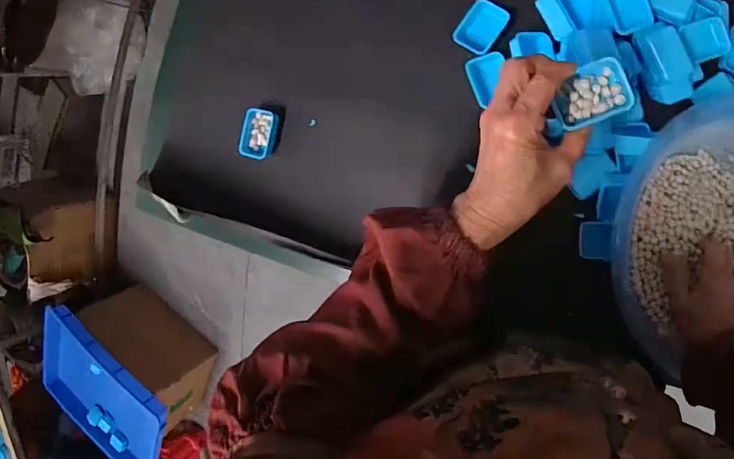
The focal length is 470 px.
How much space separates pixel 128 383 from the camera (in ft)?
3.91

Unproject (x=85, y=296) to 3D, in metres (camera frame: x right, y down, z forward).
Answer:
(-1.119, 0.216, 1.554)

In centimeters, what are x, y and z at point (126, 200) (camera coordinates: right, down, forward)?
(-89.3, -12.1, 154.1)

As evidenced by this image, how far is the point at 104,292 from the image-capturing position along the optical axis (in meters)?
1.60

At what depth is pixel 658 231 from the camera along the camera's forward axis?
397 mm

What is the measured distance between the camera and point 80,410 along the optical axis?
4.486 feet

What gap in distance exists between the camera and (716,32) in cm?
34.4

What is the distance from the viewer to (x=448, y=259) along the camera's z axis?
0.29 m

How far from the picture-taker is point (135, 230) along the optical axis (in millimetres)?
1525

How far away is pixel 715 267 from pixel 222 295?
1418mm

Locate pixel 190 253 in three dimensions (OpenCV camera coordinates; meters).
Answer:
(-0.594, 0.066, 1.467)

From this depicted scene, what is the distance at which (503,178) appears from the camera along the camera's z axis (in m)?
0.28

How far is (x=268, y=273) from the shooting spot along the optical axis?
139.0 cm

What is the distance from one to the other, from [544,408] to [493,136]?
6.55 inches

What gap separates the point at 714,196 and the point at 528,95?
29.6cm
